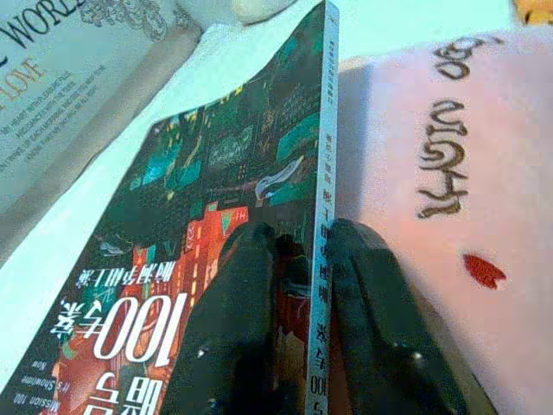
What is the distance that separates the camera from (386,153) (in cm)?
14.0

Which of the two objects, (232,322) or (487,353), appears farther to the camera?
(487,353)

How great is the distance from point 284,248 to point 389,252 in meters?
0.032

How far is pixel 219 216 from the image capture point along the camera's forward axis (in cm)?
13.4

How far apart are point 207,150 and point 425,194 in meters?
0.112

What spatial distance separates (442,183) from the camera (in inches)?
4.63

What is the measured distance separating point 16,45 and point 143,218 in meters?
0.735

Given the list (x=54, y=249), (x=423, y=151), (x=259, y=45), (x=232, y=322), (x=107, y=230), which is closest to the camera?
(x=232, y=322)

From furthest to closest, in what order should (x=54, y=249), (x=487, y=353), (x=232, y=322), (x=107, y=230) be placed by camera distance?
(x=54, y=249) → (x=107, y=230) → (x=487, y=353) → (x=232, y=322)

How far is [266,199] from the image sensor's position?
0.125 m

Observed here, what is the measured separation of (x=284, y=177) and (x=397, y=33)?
1.341ft

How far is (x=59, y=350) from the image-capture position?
6.51 inches

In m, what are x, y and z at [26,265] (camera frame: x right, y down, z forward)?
(-0.375, 0.090, 0.535)

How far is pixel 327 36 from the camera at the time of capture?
0.494 ft

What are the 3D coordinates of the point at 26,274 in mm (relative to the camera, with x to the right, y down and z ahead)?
(-358, 99, 511)

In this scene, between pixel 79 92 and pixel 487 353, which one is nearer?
pixel 487 353

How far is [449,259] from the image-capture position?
0.102m

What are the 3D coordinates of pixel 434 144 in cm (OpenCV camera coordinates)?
(5.9, -2.3, 13.1)

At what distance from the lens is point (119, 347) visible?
135mm

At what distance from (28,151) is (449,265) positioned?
2.607 feet

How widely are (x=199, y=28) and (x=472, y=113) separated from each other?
1.069m

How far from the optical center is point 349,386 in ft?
0.222

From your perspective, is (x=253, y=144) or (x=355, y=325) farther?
(x=253, y=144)
